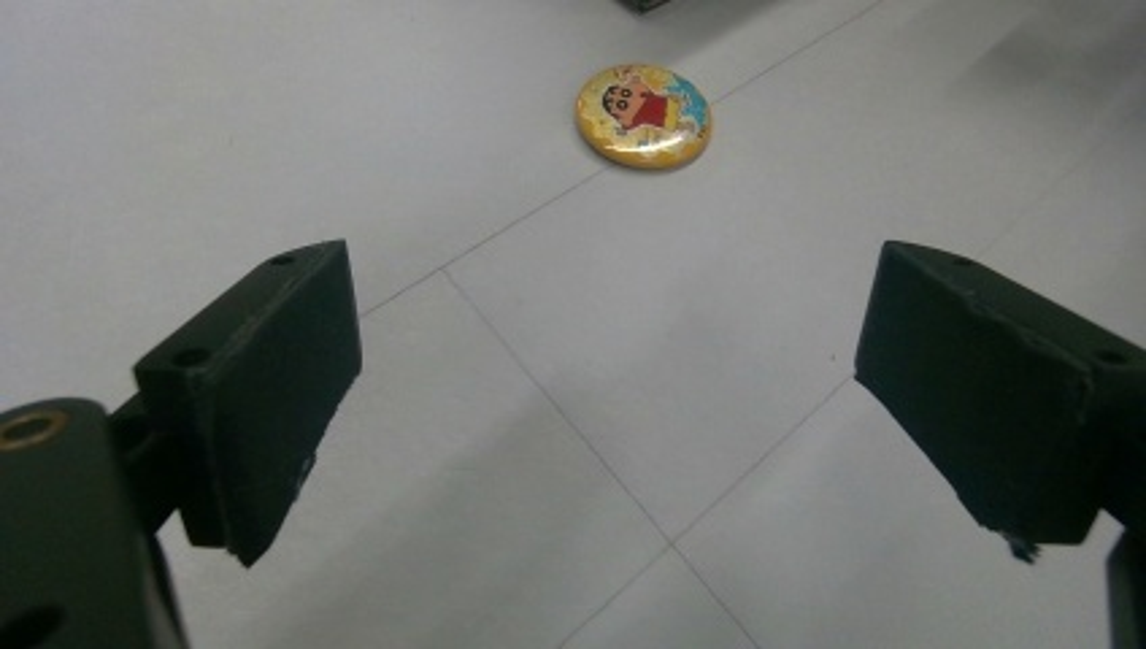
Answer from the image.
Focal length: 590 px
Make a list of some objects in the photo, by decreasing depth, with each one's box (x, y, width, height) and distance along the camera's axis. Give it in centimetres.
yellow round badge: [576, 65, 135, 103]; 18.3 cm
black plastic object: [135, 241, 224, 324]; 7.7 cm
black plastic object: [857, 241, 289, 308]; 7.3 cm

